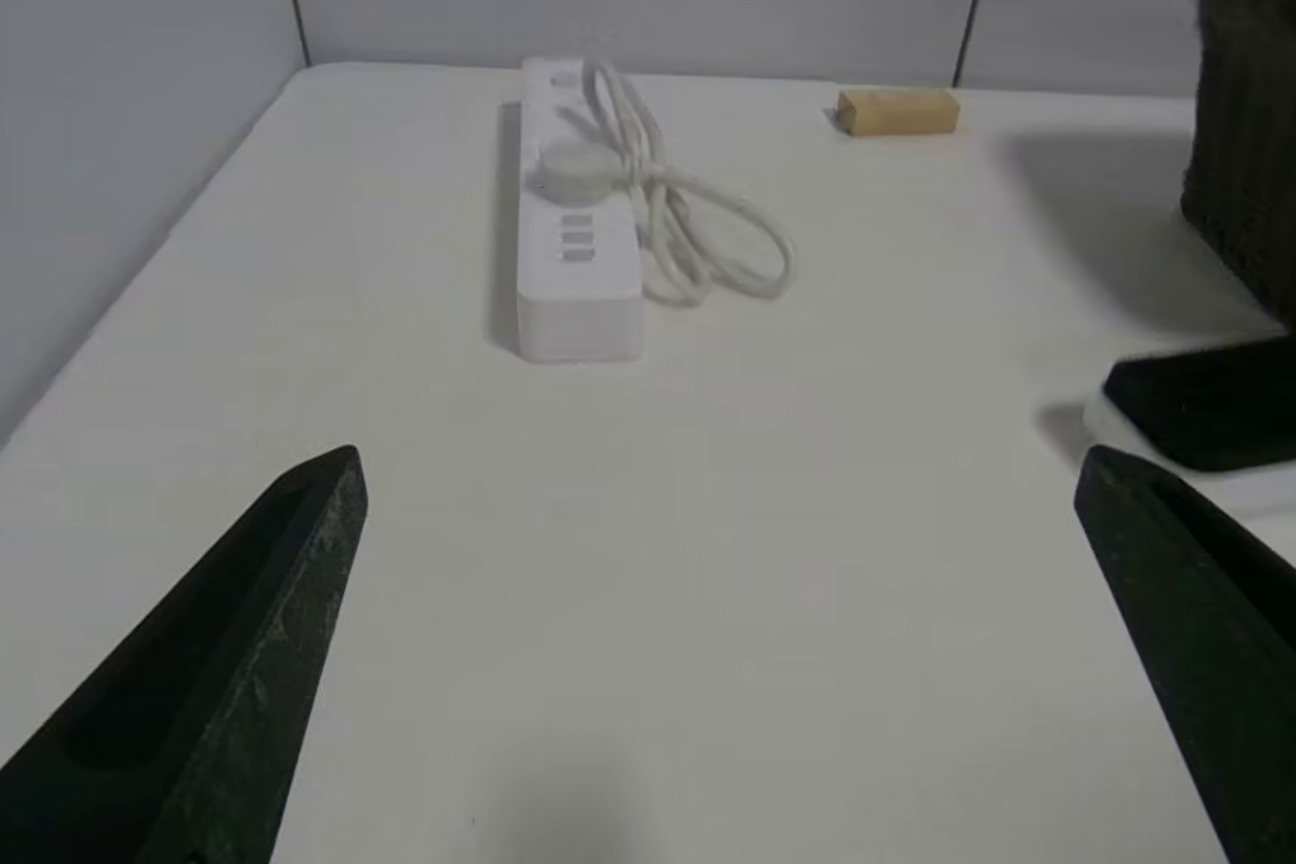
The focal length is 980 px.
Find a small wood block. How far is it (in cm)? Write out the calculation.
Pixel: (879, 112)
Opposite edges: (835, 112), (958, 112)
Size in pixels = 958 - 835 = 123 px
Actual size ≈ 6.6 cm
Depth = focal length * actual size / size in pixels = 980 * 6.6 / 123 = 52.6 cm
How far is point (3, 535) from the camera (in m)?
0.338
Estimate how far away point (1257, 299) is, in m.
0.432
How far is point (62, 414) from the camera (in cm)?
37.8
